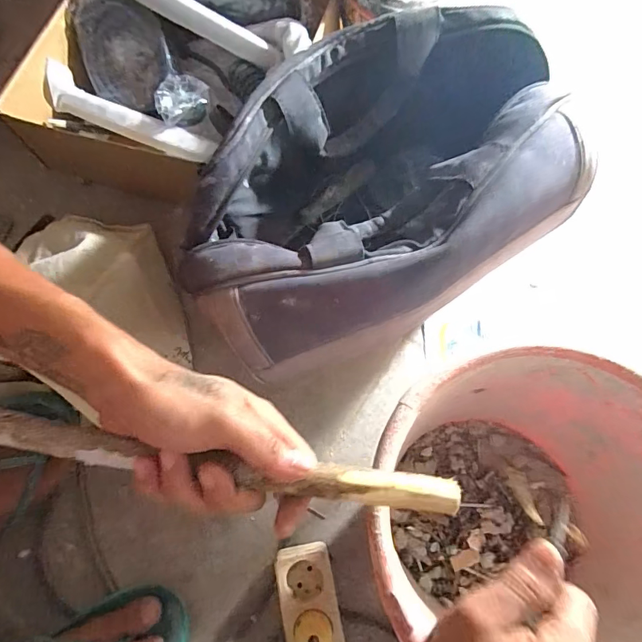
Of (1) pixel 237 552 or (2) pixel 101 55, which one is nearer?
(1) pixel 237 552

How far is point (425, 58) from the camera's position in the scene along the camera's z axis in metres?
0.421

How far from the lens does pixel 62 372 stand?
24.4cm

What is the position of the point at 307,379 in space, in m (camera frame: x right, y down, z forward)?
(-0.016, 0.069, 0.522)

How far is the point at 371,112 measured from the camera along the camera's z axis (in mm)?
461

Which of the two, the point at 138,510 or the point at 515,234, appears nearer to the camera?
the point at 515,234

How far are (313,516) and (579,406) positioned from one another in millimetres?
299

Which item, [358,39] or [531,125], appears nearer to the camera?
[531,125]

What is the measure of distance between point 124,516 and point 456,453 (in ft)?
1.264

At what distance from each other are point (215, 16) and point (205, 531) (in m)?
0.651

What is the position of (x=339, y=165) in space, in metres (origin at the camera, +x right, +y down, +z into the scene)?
(0.021, -0.180, 0.525)

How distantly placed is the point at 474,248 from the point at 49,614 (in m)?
0.574

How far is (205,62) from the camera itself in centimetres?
61.5

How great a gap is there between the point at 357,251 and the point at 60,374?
20.5cm

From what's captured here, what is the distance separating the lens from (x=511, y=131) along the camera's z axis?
34.4 cm

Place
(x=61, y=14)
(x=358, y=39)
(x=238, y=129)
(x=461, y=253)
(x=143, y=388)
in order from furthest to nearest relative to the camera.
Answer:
(x=61, y=14) > (x=358, y=39) > (x=238, y=129) > (x=461, y=253) > (x=143, y=388)

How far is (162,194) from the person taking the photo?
0.632 m

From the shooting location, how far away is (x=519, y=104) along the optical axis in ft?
1.177

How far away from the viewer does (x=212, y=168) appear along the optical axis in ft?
1.133

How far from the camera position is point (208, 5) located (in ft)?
1.972

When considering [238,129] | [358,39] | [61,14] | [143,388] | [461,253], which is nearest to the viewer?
[143,388]

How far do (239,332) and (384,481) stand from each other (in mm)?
147

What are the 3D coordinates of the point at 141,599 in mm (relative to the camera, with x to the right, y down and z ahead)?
(-189, 293, 452)
